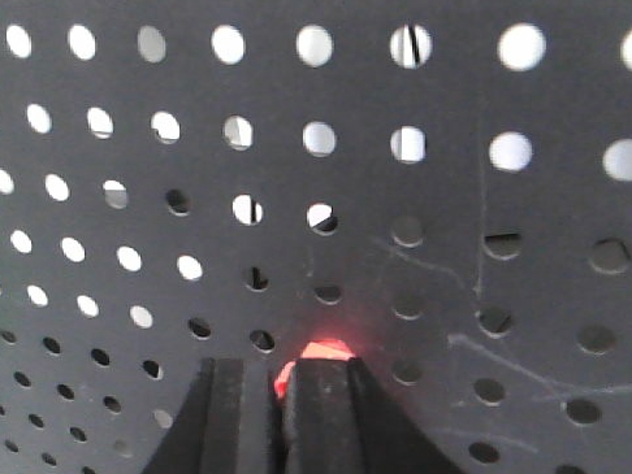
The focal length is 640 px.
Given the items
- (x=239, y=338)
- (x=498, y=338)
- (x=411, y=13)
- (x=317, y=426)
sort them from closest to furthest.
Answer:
(x=317, y=426) < (x=411, y=13) < (x=498, y=338) < (x=239, y=338)

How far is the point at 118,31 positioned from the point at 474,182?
0.078 meters

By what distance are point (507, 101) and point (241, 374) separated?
0.209 feet

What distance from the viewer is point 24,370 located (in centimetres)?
19.0

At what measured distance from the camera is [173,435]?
8.6cm

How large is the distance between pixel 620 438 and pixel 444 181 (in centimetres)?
6.2

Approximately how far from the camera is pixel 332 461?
3.15 inches

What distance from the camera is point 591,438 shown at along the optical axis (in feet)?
0.438

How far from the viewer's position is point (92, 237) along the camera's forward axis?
0.156 metres

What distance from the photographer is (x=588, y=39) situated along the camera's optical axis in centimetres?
10.3

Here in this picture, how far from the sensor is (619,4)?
0.100m

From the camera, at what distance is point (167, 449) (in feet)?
0.271

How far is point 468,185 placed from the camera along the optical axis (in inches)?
4.72

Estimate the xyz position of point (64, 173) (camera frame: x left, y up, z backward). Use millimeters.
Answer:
(60, 15, -150)

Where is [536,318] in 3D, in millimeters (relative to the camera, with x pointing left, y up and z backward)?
(-42, -16, -127)

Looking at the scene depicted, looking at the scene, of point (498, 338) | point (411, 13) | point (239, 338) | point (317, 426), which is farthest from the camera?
point (239, 338)

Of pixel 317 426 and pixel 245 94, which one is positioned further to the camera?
pixel 245 94

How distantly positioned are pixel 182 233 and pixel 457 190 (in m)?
0.063

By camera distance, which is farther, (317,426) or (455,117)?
(455,117)

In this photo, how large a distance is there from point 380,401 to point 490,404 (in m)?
0.055

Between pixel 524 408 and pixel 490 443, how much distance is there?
0.042 ft

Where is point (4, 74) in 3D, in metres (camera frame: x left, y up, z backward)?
(0.071, 0.037, -0.144)

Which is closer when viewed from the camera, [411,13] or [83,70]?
[411,13]
